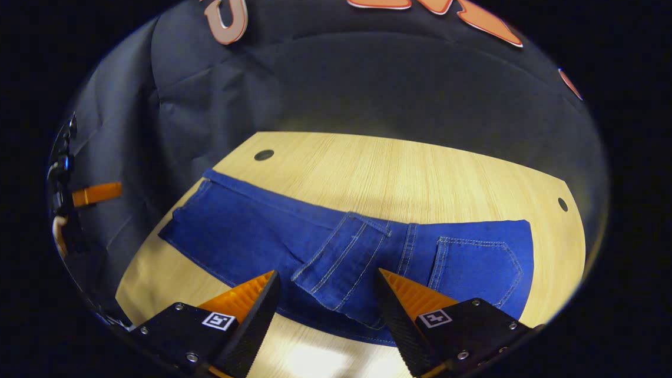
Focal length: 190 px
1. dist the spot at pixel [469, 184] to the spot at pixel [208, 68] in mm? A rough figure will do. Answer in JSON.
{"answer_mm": 812}
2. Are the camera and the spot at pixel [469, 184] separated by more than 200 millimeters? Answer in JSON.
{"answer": true}
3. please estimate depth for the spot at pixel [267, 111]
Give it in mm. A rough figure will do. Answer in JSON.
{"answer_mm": 517}
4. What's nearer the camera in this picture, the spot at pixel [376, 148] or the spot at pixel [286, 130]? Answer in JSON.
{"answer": "spot at pixel [376, 148]"}
